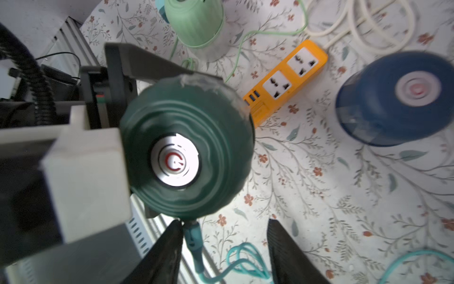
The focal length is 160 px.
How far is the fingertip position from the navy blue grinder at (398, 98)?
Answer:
187 mm
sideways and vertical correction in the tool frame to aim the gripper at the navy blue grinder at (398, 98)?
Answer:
158 mm to the right / 54 mm up
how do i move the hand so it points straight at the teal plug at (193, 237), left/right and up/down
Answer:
20 mm to the left / 4 mm down
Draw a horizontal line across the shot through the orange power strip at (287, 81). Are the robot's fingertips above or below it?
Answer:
below
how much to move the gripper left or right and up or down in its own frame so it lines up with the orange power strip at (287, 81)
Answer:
98 mm to the right / 52 mm up
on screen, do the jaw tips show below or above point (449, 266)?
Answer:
above
